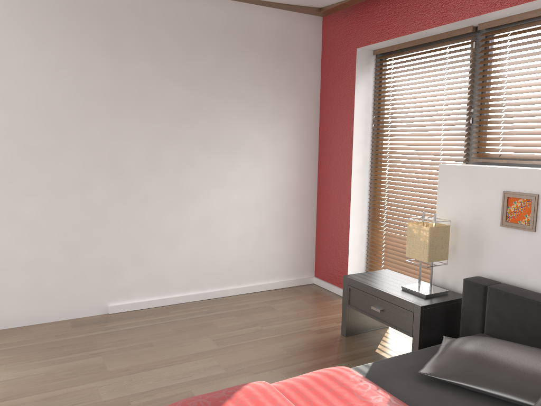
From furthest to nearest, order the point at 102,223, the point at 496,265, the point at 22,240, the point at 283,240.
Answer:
the point at 283,240, the point at 102,223, the point at 22,240, the point at 496,265

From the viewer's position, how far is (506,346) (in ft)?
6.58

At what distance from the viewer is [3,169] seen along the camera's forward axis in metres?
3.14

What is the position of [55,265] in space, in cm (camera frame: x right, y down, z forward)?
(-155, 45, 336)

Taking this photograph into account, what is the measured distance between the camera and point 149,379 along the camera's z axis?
259 centimetres

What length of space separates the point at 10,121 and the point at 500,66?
319 cm

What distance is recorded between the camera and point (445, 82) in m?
3.36

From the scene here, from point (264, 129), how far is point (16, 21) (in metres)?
1.97

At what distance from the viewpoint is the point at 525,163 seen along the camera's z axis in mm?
2779

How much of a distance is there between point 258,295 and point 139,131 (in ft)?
5.59

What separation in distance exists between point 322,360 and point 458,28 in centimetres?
234

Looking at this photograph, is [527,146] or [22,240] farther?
[22,240]

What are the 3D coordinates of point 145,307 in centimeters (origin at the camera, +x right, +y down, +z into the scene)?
(-99, 82, 370)

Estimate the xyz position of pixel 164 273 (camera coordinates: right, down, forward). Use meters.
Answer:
(-0.86, 0.56, 3.77)

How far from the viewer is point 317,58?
4240 mm

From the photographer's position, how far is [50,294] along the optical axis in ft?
11.1

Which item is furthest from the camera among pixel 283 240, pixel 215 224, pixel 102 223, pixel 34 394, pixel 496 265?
pixel 283 240

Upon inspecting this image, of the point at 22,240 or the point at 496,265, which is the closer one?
the point at 496,265

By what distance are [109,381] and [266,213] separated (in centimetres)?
202

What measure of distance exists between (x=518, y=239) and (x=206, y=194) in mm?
2308

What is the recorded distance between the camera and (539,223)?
2.46 meters

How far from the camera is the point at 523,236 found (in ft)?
8.32

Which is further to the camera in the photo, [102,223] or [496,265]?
[102,223]
